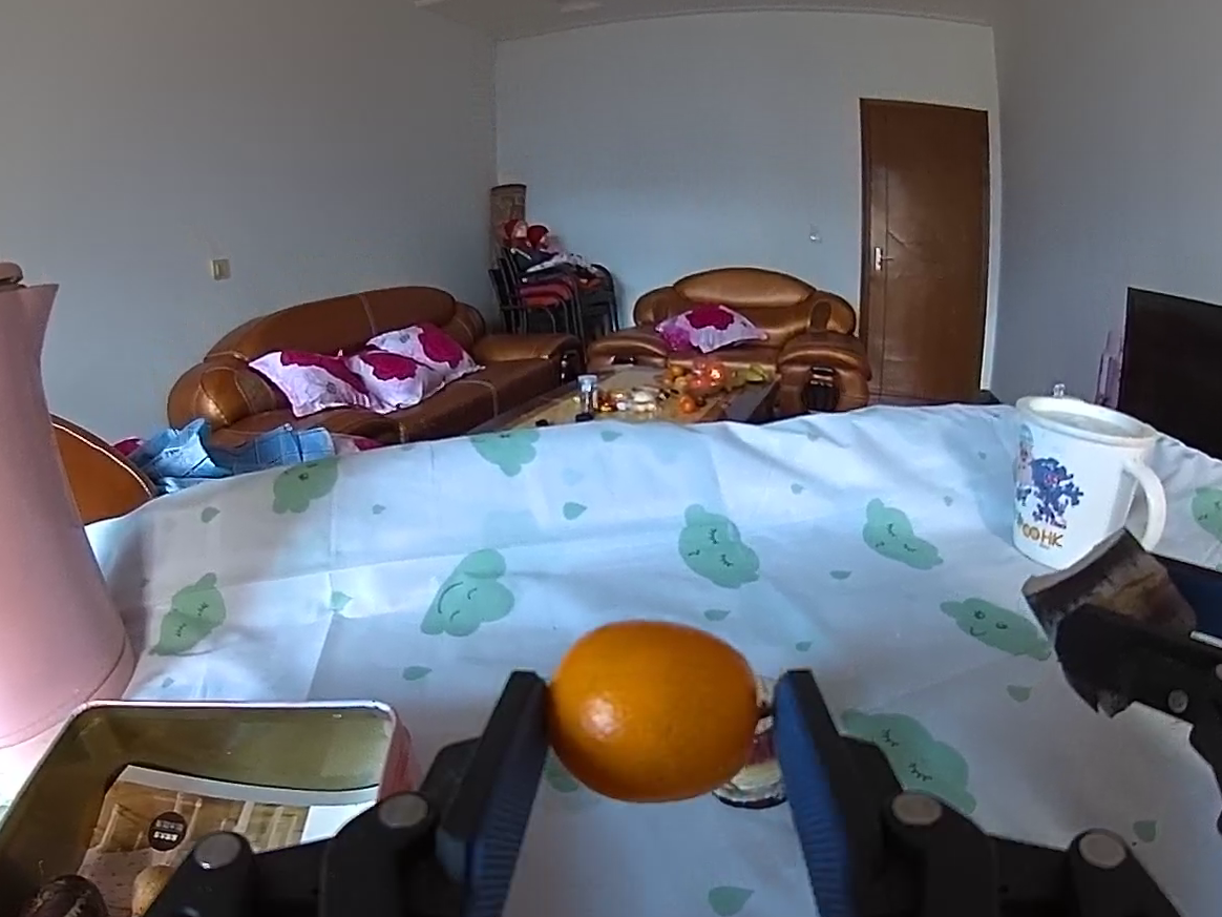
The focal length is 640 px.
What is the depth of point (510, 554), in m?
0.359
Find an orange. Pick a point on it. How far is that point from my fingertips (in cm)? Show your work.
Where the fingertips would meet: pixel (659, 693), depth ≈ 13.1 cm
Orange: pixel (652, 705), depth ≈ 10.4 cm
Ahead = object depth - fingertip depth = 10.4 - 13.1 = -2.7 cm
Right of the fingertips ≈ -0.1 cm
Down from the fingertips ≈ -0.5 cm
Total distance = √(ahead² + right² + down²) = √((-2.7)² + (-0.1)² + (-0.5)²) = 2.7 cm
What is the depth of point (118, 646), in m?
0.251
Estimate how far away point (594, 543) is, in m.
0.374
